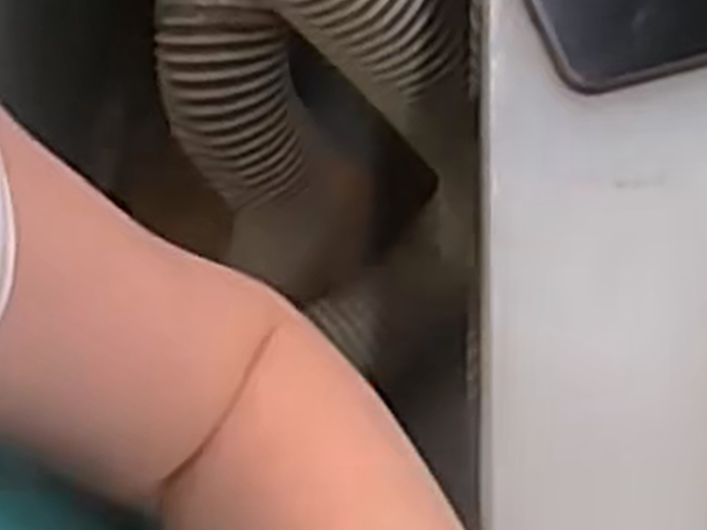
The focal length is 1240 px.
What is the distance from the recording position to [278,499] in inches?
13.68

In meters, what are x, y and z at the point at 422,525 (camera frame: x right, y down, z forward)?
(0.020, 0.072, 0.351)

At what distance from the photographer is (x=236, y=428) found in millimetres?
371

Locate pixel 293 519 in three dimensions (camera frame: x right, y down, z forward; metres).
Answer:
(-0.015, 0.067, 0.341)

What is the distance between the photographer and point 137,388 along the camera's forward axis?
14.63 inches

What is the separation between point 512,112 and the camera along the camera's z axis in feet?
1.61

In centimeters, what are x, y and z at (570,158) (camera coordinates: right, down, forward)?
(8.6, -4.2, 48.1)

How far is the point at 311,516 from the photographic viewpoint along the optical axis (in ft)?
1.10

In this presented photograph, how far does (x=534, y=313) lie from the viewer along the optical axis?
0.45 meters

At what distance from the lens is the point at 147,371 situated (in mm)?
372

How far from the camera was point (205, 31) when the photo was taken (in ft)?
3.29

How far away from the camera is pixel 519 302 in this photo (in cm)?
45.2
